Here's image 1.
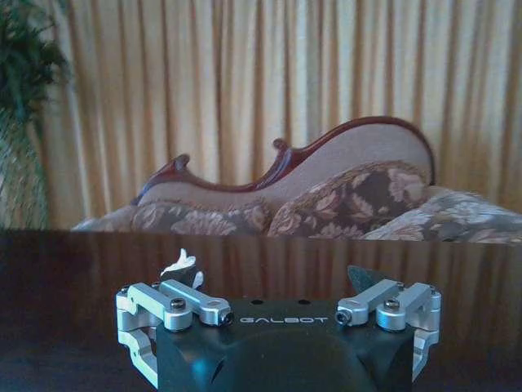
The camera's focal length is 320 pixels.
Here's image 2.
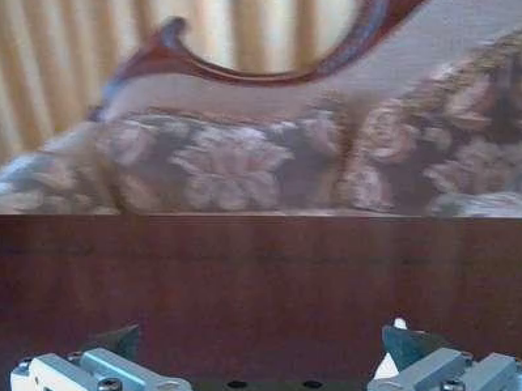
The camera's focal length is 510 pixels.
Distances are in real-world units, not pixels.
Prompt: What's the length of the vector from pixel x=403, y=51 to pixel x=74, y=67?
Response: It comes to 1.47 m.

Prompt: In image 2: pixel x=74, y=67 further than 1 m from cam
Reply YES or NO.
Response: YES

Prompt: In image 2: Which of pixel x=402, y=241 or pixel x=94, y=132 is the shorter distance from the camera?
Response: Pretty sure it's pixel x=402, y=241.

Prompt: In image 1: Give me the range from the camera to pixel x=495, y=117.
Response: Its depth is about 2.04 m.

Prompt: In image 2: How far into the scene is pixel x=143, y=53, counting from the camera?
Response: Looks like 1.62 m.

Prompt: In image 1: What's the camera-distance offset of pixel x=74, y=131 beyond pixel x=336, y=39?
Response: Something like 0.36 m.

